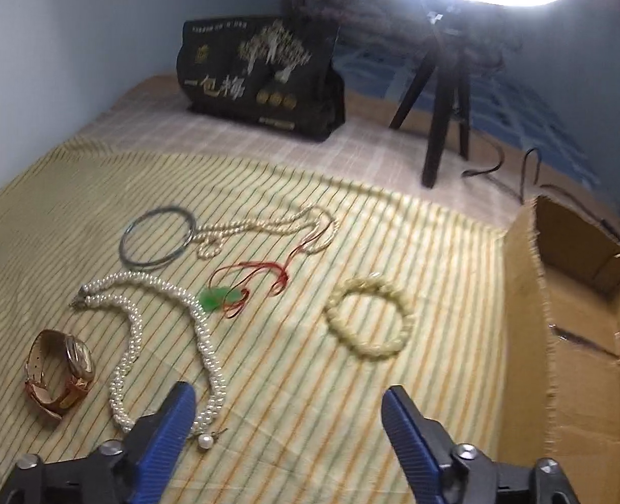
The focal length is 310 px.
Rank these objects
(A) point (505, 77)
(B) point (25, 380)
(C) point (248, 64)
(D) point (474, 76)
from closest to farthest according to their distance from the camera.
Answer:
(B) point (25, 380) < (C) point (248, 64) < (D) point (474, 76) < (A) point (505, 77)

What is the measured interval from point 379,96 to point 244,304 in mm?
481

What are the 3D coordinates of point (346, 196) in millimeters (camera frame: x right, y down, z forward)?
(33, -50, 279)

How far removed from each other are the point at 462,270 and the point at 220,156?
10.18 inches

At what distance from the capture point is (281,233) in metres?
0.246

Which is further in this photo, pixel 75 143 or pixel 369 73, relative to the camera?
pixel 369 73

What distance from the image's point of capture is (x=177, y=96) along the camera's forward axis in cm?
46.3

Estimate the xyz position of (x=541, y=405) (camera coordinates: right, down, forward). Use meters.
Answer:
(0.115, 0.067, 0.107)

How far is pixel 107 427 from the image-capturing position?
0.138 metres

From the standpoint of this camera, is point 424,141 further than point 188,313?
Yes

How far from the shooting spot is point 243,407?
156mm

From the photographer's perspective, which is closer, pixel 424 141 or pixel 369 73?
pixel 424 141

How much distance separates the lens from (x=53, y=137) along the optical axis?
366mm

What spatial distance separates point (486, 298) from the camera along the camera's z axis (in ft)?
0.704

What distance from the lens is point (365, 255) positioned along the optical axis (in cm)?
23.5

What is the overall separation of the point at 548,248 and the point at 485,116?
1.504 ft

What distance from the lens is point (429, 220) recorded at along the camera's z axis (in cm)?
26.3

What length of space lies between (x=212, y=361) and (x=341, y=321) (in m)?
0.083

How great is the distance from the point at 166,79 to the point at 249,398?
60.6cm

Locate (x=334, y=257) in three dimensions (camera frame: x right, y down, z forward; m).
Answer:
(0.018, 0.004, 0.232)

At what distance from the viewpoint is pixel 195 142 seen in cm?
34.4

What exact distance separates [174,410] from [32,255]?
281 mm

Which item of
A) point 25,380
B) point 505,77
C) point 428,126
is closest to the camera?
point 25,380
